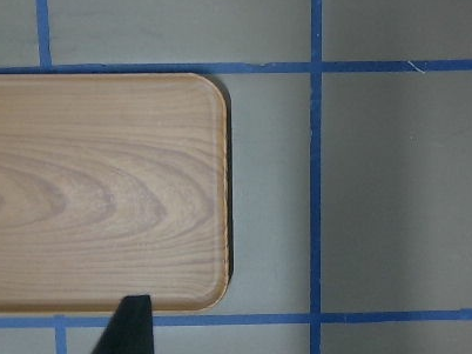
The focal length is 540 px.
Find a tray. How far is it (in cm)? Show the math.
Pixel: (53, 192)
Endpoints: (59, 76), (61, 311)
Size in the image = √((61 - 59)² + (311 - 76)²) = 235 px
Actual size ≈ 22.2 cm
Depth = focal length · actual size / size in the image = 540 · 22.2 / 235 = 51.0 cm
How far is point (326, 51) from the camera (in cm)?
49.3
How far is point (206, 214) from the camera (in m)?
0.51
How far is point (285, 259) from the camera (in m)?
0.51
